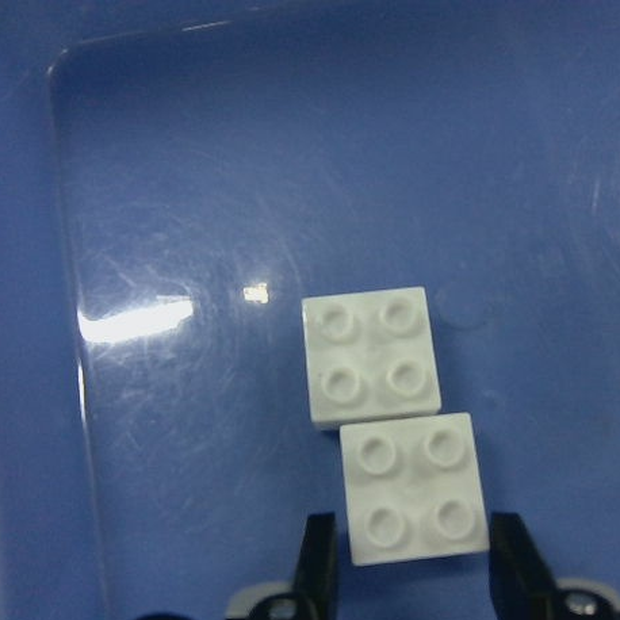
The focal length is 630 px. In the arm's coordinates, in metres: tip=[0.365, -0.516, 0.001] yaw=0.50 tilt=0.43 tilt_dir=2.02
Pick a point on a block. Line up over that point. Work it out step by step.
Block: at (410, 470)
Spot straight below the gripper: (414, 555)
Offset right in the image ≈ -0.002 m
Offset up in the image ≈ 0.019 m
Image right, in the arm's axes = (cos(yaw), sin(yaw)) = (cos(0.50), sin(0.50)) = (0.878, 0.479)
Image up, in the arm's axes = (-sin(yaw), cos(yaw)) = (-0.479, 0.878)
Move = offset right × image right + offset up × image up = -0.002 × (0.878, 0.479) + 0.019 × (-0.479, 0.878) = (-0.011, 0.016) m
New position = tip + move = (0.365, -0.516) + (-0.011, 0.016) = (0.354, -0.500) m
Distance to move = √((-0.011)² + 0.016²) = 0.019 m
Lined up before moving (within 0.02 m)? 0.019 < 0.02, so yes
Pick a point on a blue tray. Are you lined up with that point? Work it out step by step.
Blue tray: at (196, 163)
Spot straight below the gripper: (414, 555)
Offset right in the image ≈ -0.063 m
Offset up in the image ≈ 0.114 m
Image right, in the arm's axes = (cos(yaw), sin(yaw)) = (cos(0.50), sin(0.50)) = (0.878, 0.479)
Image up, in the arm's axes = (-sin(yaw), cos(yaw)) = (-0.479, 0.878)
Move = offset right × image right + offset up × image up = -0.063 × (0.878, 0.479) + 0.114 × (-0.479, 0.878) = (-0.110, 0.070) m
New position = tip + move = (0.365, -0.516) + (-0.110, 0.070) = (0.255, -0.446) m
Distance to move = √((-0.110)² + 0.070²) = 0.130 m
Lined up (within 0.02 m)? 0.130 ≥ 0.02, so no
